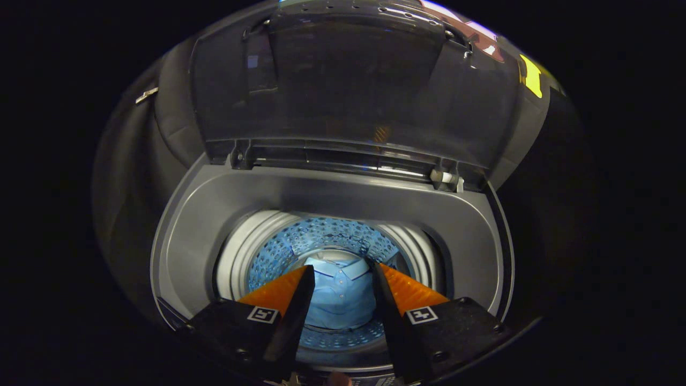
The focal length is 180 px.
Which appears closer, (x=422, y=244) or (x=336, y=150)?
(x=336, y=150)

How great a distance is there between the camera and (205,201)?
14.5 centimetres

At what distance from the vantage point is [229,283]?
0.149m

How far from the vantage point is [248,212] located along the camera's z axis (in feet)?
0.642

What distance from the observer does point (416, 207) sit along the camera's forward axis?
6.77 inches

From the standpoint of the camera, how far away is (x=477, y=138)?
0.443 feet

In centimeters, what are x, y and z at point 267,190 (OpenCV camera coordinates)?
(-8.3, -1.2, 17.1)

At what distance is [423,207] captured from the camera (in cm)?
17.0

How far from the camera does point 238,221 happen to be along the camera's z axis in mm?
191

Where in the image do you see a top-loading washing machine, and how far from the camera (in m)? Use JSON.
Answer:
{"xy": [467, 225], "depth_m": 0.158}

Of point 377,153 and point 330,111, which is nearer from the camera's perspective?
point 330,111

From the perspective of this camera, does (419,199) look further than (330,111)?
Yes

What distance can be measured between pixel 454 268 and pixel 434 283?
0.107ft

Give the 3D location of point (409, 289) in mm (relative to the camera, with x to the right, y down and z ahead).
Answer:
(44, 71, 102)

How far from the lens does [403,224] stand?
20.1 cm

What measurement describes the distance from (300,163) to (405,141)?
108 mm

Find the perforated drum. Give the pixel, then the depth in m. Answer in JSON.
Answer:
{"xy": [322, 239], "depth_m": 0.198}

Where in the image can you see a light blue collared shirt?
(339, 292)

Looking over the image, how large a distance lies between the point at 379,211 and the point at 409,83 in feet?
0.482

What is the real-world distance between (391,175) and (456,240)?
0.116m
